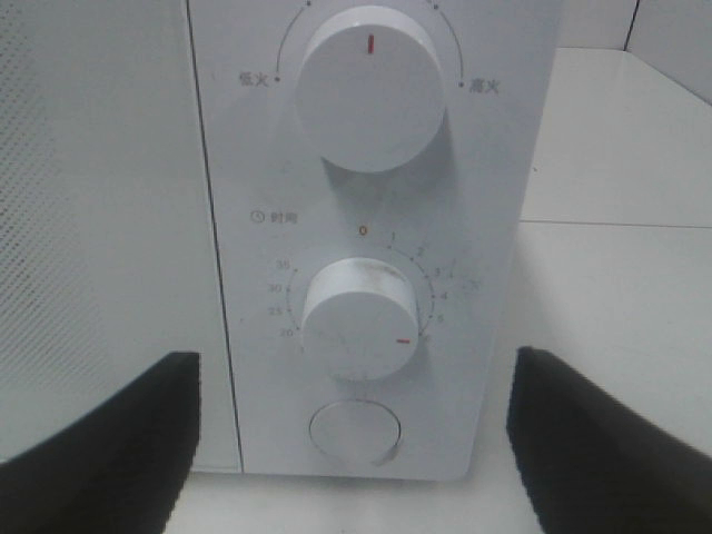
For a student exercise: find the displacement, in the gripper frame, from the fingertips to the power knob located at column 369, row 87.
0 cm to the right, 6 cm up and 4 cm forward to reach the power knob located at column 369, row 87.

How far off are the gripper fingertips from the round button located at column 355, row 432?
Close to 11 cm.

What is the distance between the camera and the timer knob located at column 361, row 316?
It's roughly 17 cm from the lens.

